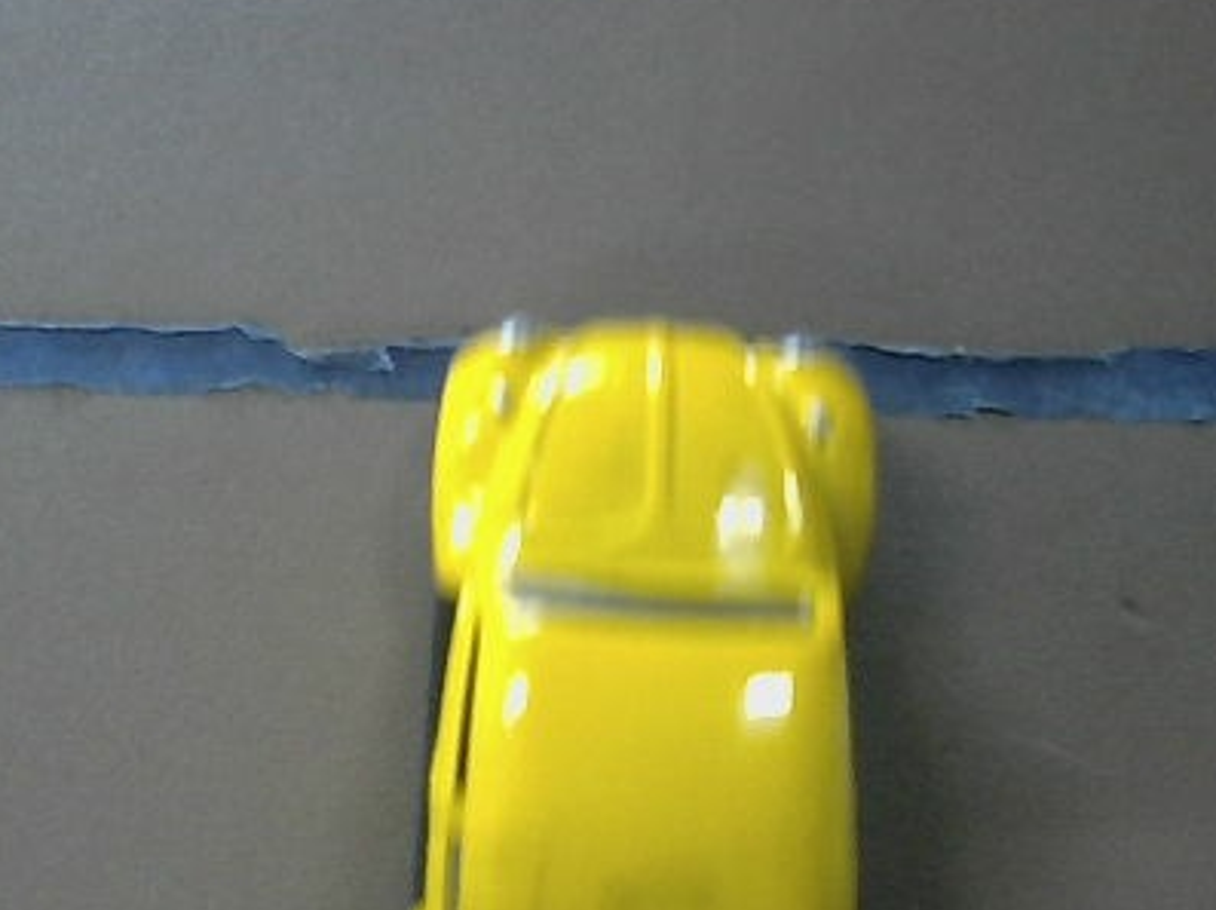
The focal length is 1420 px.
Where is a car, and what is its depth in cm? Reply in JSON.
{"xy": [644, 770], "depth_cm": 12.8}
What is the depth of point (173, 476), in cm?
17.4
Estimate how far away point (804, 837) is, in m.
0.13
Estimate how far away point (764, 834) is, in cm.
12.7
